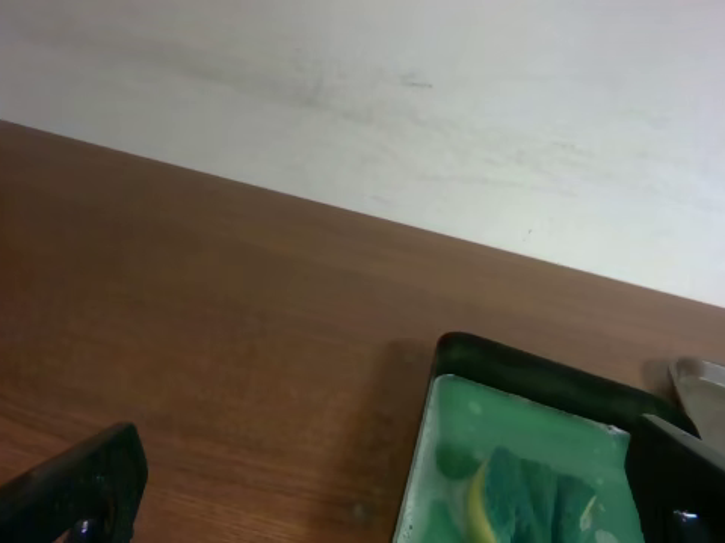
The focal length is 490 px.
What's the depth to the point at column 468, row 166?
59.5 cm
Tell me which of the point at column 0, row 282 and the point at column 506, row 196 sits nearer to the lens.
The point at column 0, row 282
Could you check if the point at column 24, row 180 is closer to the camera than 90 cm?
Yes
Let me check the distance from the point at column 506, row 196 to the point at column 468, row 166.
6.1 cm
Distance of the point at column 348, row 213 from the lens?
63.2 cm
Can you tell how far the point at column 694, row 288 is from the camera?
61.0 cm
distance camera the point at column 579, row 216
59.6 cm
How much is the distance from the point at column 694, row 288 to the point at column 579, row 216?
18.6 cm
